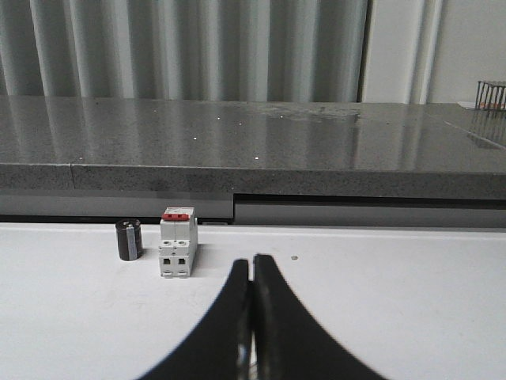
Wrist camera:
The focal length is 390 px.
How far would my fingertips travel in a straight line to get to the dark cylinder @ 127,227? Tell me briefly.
Approximately 15 inches.
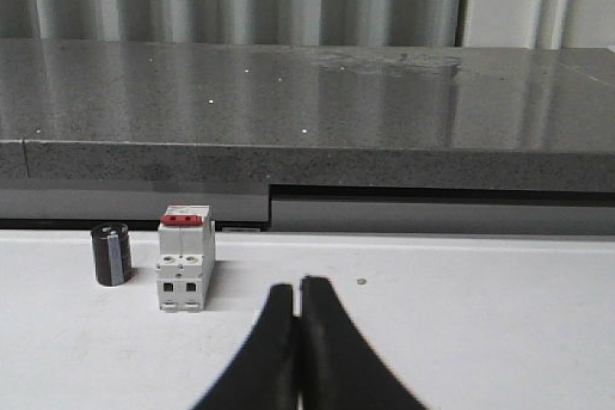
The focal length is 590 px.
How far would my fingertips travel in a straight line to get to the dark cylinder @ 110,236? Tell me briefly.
Approximately 15 inches.
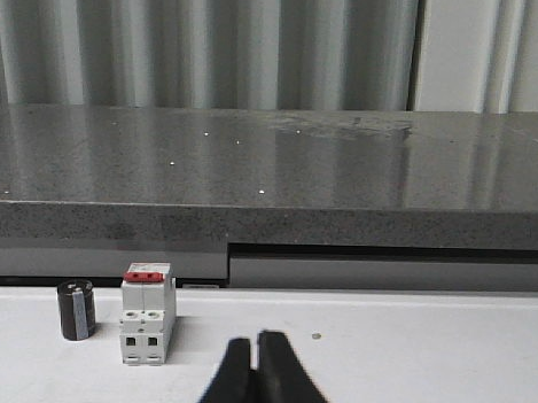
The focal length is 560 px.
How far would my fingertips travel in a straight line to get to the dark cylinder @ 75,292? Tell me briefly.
Approximately 15 inches.
